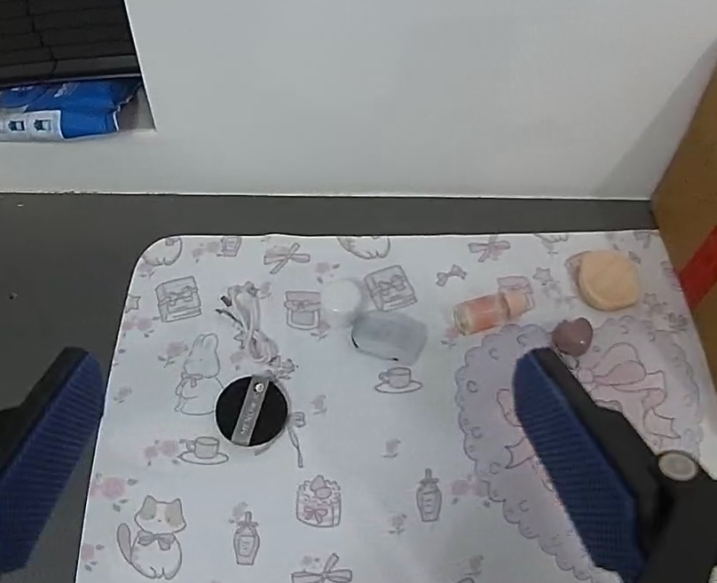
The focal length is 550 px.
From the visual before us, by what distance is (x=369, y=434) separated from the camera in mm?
401

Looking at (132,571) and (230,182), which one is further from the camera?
(230,182)

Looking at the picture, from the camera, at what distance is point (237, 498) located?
1.205ft

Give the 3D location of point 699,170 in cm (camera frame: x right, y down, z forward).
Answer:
(32.6, -9.9, 43.5)

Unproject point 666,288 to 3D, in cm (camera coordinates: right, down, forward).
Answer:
(30.6, 0.9, 48.1)

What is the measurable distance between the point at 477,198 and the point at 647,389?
0.251 m

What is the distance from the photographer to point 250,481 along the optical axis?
1.231ft

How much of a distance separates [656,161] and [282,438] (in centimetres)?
44.5

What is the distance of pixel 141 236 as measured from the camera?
1.599ft

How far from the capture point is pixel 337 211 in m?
0.515

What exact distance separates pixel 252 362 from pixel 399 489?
5.98 inches

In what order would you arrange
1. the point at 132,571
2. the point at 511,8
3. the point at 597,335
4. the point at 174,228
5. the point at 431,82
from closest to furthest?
the point at 132,571
the point at 511,8
the point at 431,82
the point at 597,335
the point at 174,228

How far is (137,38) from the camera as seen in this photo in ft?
1.190

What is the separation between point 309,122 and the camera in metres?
0.447

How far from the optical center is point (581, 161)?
49.6 cm

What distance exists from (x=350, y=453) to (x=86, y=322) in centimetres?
25.0

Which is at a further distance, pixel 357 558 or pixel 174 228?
pixel 174 228
